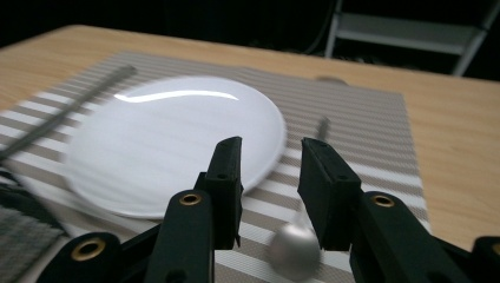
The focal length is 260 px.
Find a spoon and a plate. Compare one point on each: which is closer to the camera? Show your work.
Spoon: at (294, 251), depth ≈ 16.5 cm
Plate: at (140, 146), depth ≈ 24.6 cm
Depths: 16.5 < 24.6
Answer: spoon
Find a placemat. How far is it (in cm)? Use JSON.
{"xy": [364, 112], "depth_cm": 29.8}
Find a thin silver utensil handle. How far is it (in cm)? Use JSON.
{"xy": [125, 71], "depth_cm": 37.5}
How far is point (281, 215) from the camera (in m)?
0.194
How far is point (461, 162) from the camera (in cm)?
23.7
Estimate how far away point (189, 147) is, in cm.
24.5
